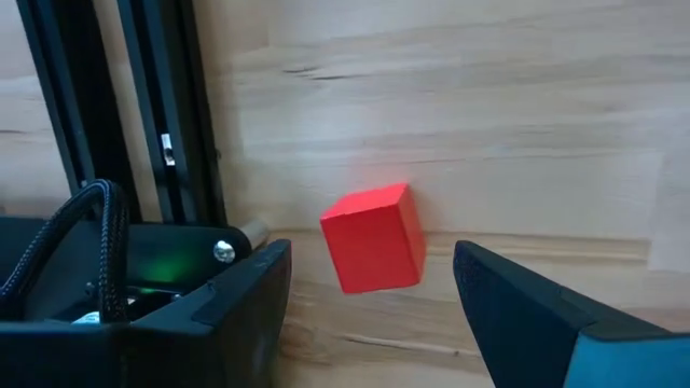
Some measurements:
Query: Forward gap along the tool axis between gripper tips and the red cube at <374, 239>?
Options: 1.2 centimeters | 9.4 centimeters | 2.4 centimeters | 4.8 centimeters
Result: 1.2 centimeters
